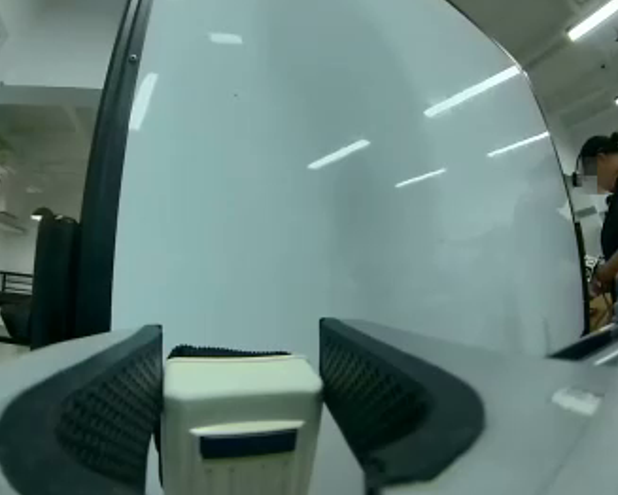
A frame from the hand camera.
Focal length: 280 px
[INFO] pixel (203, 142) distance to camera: 6.4in.
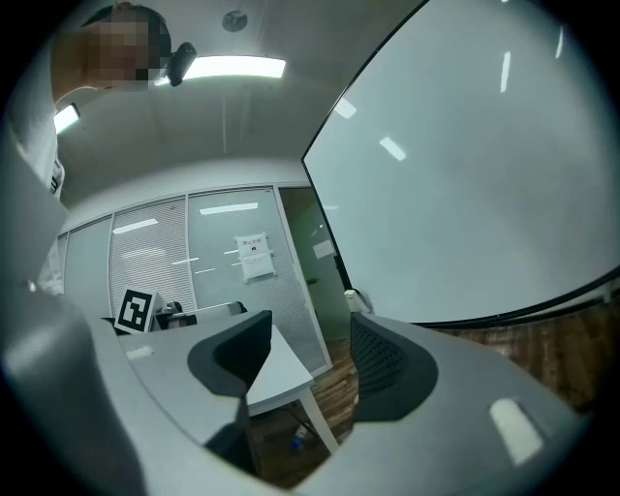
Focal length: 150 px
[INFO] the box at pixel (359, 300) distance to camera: 20.1in.
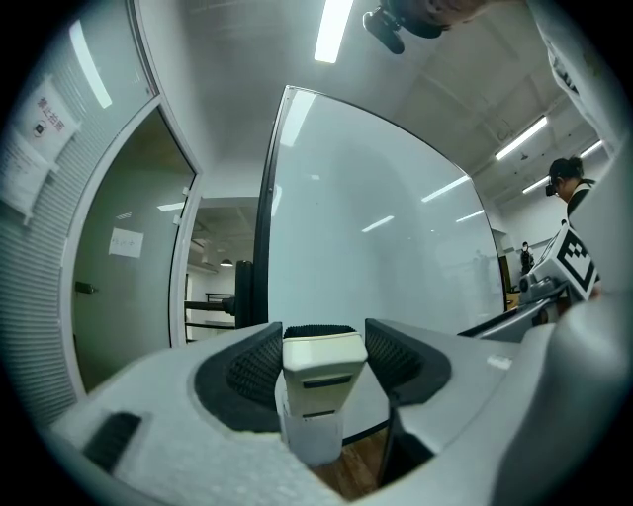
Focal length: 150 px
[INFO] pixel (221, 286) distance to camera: 163.5in.
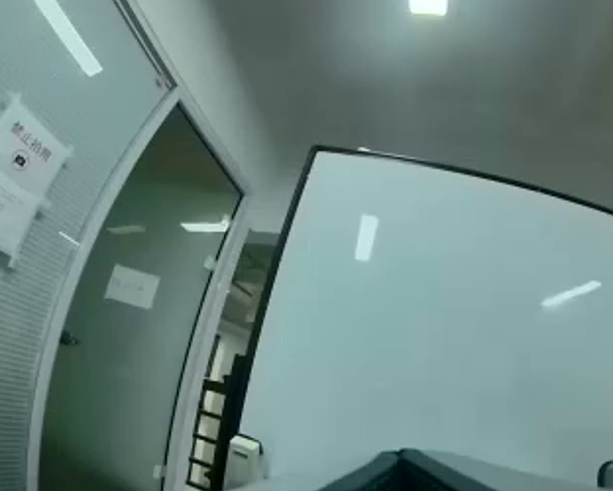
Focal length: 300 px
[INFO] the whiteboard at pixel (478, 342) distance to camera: 19.9in.
